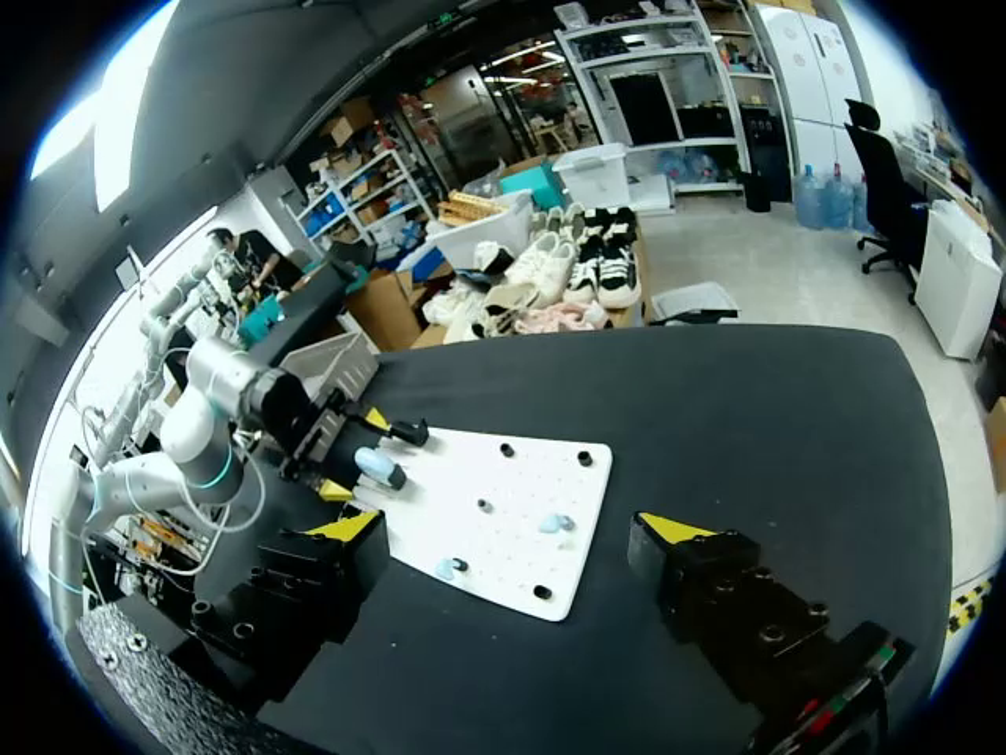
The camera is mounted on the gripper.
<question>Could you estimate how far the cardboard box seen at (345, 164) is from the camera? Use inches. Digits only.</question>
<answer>113.2</answer>
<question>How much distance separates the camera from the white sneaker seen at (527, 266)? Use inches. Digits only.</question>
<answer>37.4</answer>
